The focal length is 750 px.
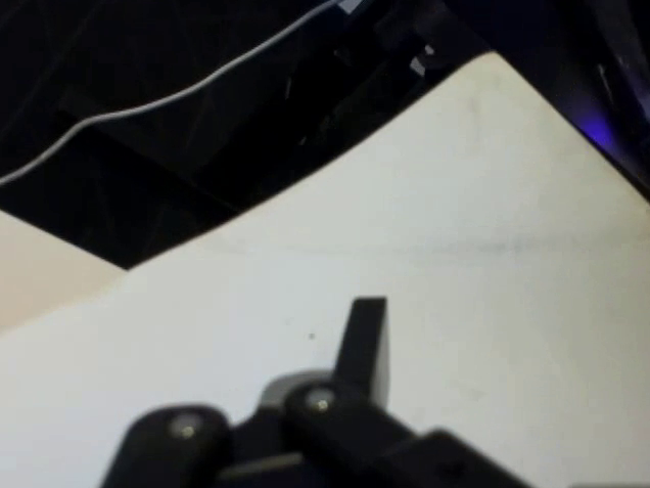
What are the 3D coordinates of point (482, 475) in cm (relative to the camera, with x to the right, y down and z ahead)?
(1.9, 2.8, 8.8)

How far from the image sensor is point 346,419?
110mm

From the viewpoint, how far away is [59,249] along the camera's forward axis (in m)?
0.278

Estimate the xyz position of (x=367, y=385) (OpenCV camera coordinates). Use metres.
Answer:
(0.007, 0.024, 0.126)

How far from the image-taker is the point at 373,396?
0.418 feet

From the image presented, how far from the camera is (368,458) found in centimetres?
9.4

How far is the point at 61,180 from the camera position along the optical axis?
1.332m

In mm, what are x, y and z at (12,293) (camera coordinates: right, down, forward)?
(-97, 15, 257)

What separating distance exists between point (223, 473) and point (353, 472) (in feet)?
0.070

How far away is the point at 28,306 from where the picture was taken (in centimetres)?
25.7

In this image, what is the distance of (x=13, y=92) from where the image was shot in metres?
1.398

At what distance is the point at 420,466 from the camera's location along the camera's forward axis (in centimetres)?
9.1

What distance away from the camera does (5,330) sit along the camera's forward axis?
0.248 m
